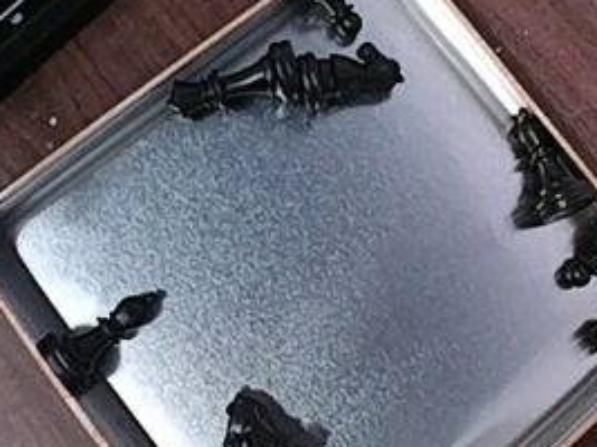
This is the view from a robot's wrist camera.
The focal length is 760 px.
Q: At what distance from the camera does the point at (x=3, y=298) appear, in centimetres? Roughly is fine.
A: 22 centimetres.
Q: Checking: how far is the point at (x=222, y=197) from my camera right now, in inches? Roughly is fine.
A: 9 inches.
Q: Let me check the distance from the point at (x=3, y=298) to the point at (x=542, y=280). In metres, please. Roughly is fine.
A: 0.17 metres.
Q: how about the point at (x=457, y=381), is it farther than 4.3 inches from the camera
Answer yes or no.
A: Yes.
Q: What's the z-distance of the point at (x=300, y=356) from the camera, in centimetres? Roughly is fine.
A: 23 centimetres.
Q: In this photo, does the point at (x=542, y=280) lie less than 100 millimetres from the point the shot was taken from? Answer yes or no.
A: No.
